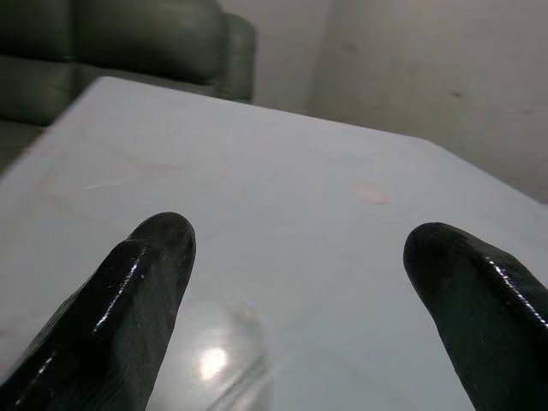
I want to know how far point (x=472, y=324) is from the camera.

7.3 cm

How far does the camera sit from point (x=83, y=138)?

41.1 cm

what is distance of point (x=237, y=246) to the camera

29.5 cm

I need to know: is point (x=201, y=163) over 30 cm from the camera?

yes

